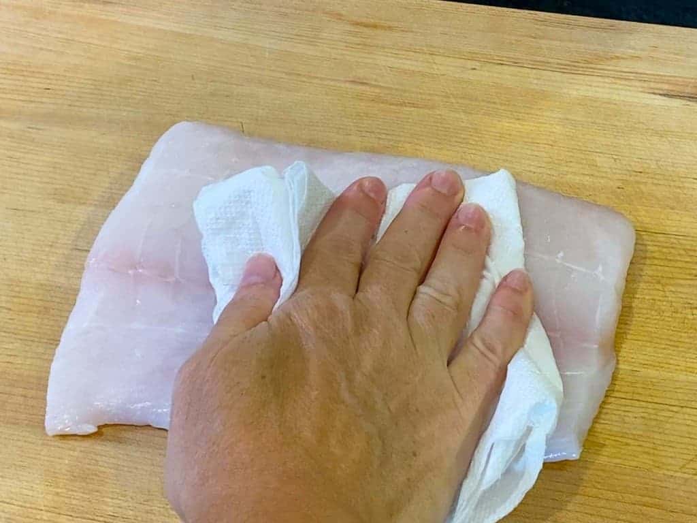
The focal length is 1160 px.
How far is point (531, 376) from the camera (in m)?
0.376
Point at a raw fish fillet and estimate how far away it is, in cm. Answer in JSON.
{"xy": [180, 297], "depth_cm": 41.7}
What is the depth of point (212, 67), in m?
0.484
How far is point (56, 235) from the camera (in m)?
0.449
